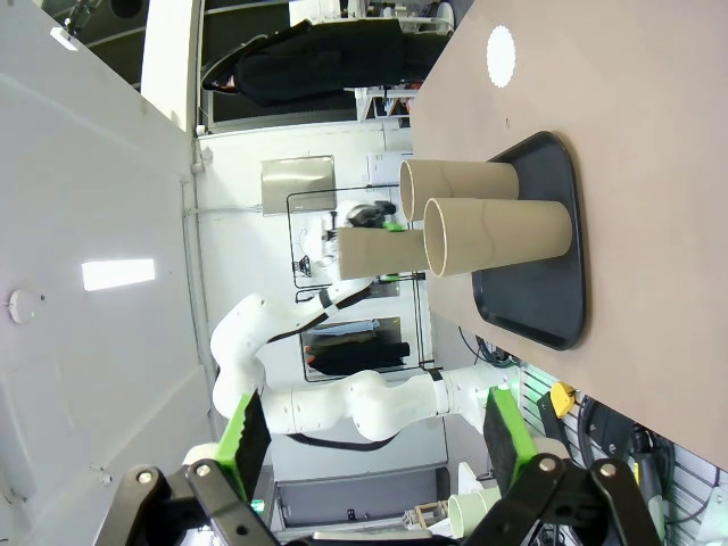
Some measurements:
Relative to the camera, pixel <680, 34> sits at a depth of 8.3 inches.
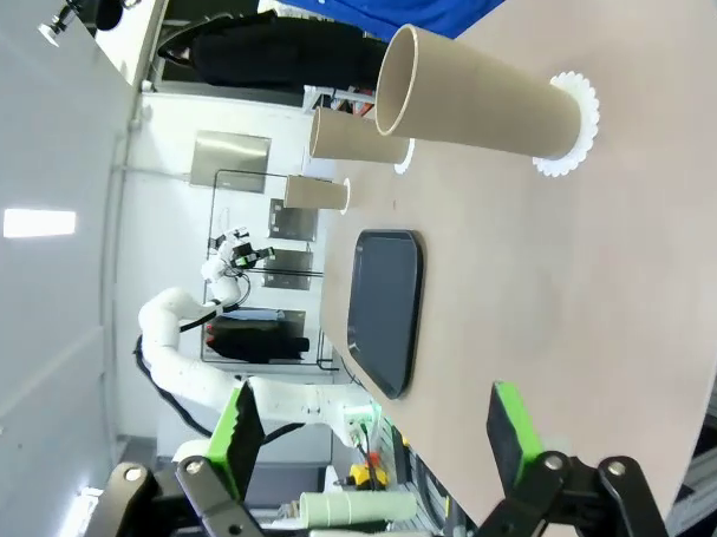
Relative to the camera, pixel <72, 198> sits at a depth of 121.6 inches.
